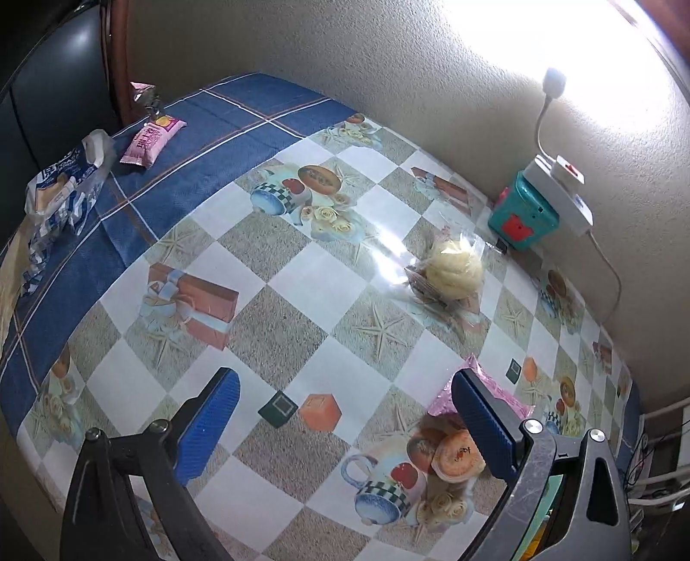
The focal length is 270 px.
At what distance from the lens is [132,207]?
0.210 meters

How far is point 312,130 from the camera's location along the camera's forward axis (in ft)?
1.055

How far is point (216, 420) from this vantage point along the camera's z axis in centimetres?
8.6

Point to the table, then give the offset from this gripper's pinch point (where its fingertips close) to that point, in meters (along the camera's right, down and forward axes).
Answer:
(302,268), offset (-0.036, -0.060, 0.101)

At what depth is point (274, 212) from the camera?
0.248 metres

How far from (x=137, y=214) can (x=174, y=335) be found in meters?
0.148

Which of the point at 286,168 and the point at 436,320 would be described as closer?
the point at 436,320

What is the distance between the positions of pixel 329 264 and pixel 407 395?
0.134 metres

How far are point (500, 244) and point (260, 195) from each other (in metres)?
0.319

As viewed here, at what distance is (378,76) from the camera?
0.309m

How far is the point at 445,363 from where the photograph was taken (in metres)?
0.228

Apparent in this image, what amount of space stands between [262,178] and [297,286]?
0.452 feet

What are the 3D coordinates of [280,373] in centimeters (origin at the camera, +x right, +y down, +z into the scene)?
(-4.8, 5.9, 19.2)

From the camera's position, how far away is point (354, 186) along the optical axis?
289 mm

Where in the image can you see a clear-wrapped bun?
(451,270)

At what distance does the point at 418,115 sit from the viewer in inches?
13.04

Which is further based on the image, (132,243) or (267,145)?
(267,145)

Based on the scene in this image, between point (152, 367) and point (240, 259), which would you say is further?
point (240, 259)

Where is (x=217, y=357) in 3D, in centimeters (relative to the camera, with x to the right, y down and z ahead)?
(-9.7, 4.7, 18.3)
